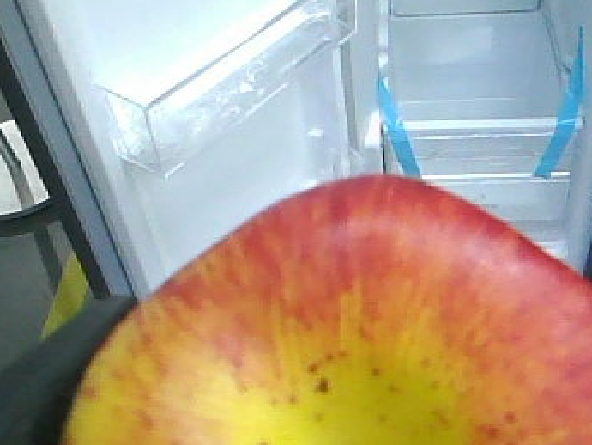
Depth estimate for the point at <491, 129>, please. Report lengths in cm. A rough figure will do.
122 cm

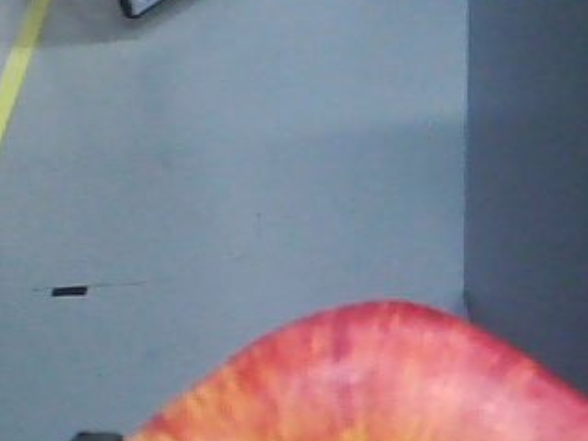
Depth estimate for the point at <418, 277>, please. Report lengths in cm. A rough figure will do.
166 cm

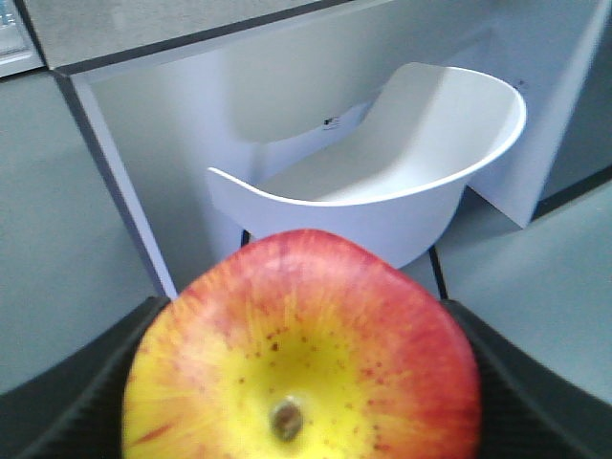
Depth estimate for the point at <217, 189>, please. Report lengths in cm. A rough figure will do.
88 cm

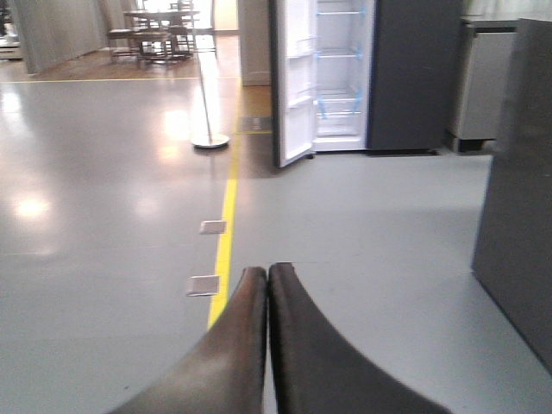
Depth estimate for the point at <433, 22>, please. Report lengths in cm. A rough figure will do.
244 cm

